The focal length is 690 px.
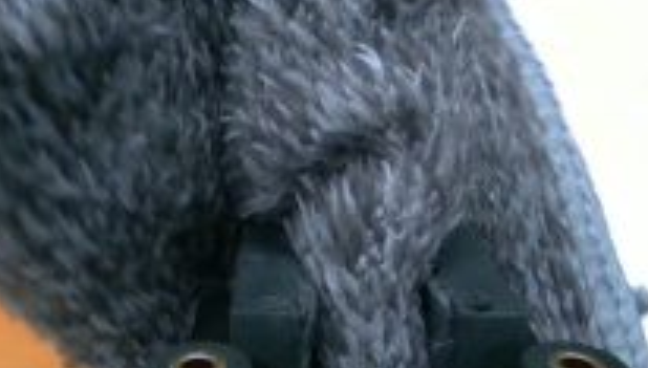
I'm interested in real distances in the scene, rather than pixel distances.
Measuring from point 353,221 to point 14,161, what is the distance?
40mm

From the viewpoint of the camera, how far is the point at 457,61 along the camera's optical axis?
9.1 centimetres

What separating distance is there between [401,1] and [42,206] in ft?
0.166

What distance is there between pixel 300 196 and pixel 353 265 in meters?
0.012

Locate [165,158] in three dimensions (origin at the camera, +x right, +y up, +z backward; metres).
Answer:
(-0.020, 0.003, -0.085)

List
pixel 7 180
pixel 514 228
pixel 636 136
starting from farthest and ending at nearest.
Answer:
pixel 636 136, pixel 514 228, pixel 7 180

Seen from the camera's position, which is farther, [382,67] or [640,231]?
[640,231]

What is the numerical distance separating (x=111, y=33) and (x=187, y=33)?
10mm

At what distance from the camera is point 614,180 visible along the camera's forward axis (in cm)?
28.1

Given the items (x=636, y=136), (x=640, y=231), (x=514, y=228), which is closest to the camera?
(x=514, y=228)

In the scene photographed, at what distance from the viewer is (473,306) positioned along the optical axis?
79 millimetres

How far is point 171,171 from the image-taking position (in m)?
0.086

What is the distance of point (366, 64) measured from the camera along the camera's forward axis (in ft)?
0.285

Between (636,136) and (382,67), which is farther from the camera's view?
(636,136)

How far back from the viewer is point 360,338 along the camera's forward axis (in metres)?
0.080

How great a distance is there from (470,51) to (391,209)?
0.085ft

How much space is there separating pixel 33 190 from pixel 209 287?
0.027 meters

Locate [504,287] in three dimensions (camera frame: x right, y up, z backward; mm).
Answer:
(21, -12, -82)

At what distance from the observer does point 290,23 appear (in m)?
0.086

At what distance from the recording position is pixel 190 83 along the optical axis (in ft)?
0.282

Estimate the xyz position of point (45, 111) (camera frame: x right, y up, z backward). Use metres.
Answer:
(-0.031, 0.008, -0.074)

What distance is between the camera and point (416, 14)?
9.0 cm

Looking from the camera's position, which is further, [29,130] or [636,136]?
[636,136]
